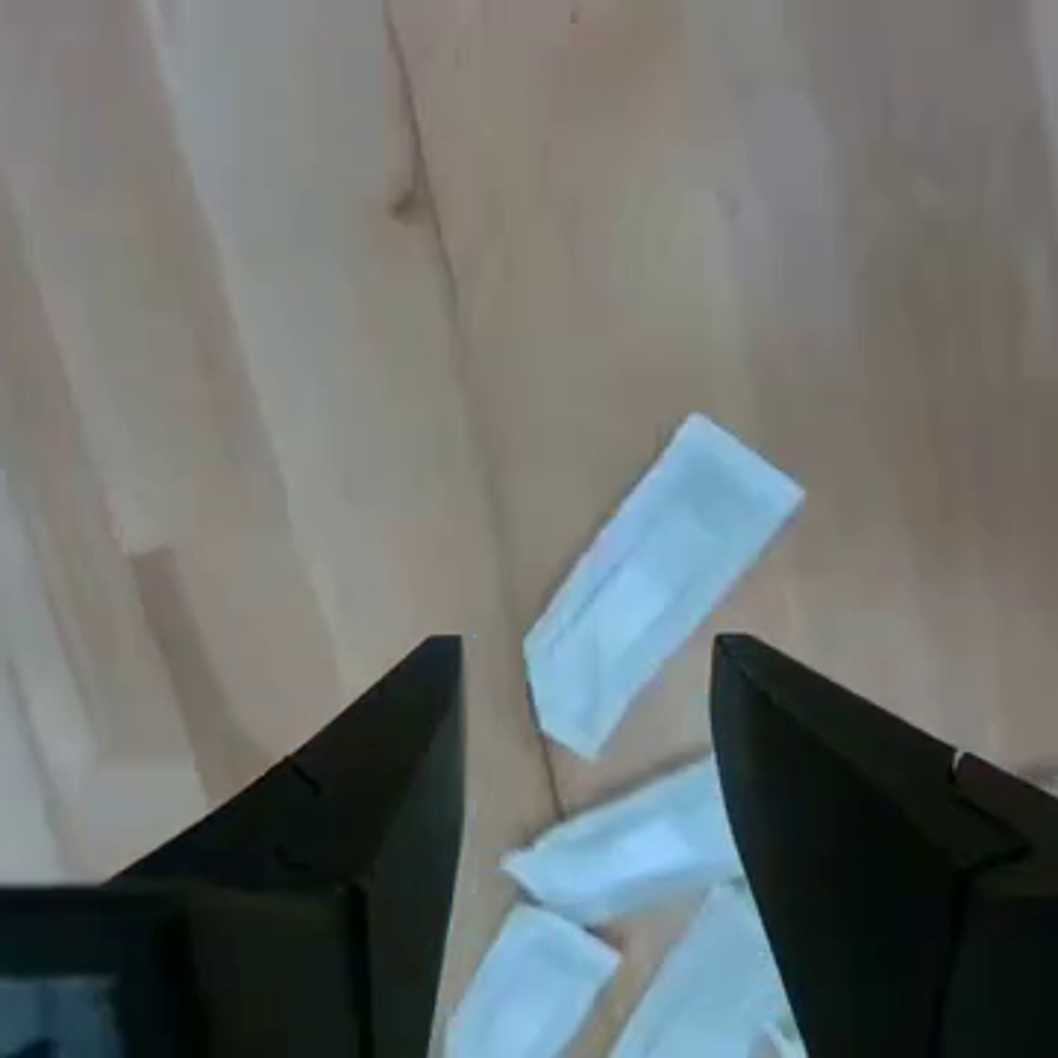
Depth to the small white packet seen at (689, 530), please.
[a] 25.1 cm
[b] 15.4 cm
[b]
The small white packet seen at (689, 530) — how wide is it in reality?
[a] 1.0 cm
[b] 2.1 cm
[b]
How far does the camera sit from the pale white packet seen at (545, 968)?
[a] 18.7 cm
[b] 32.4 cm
[a]
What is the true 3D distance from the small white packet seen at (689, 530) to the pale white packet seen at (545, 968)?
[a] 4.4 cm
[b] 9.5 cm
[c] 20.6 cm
[b]
